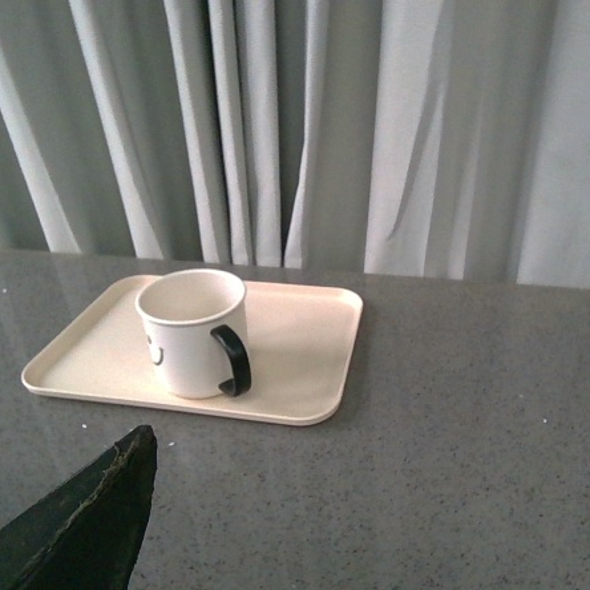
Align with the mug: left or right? Left
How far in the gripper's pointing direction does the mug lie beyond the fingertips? 37.1 centimeters
